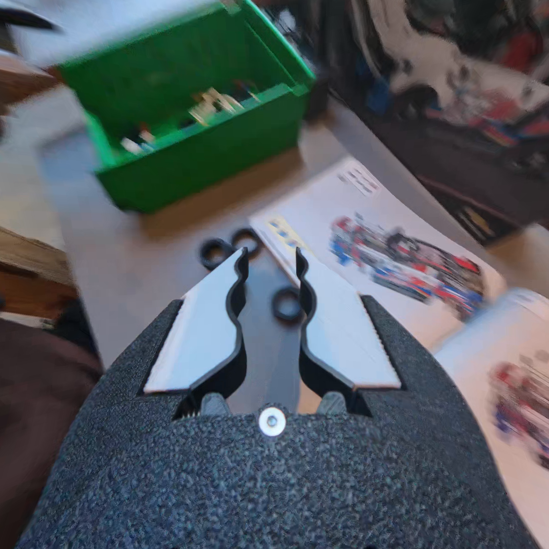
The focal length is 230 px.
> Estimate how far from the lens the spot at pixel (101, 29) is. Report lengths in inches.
The spot at pixel (101, 29) sits about 14.9 inches away.
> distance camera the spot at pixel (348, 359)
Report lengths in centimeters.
7.0 centimeters or so.
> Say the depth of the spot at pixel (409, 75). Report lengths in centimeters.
Its depth is about 27.9 centimeters.
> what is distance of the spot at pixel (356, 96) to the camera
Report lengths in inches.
Estimated at 14.4 inches.
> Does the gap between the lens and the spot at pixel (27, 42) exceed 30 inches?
no
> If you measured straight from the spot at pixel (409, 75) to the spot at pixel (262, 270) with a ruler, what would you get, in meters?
They're about 0.298 meters apart.
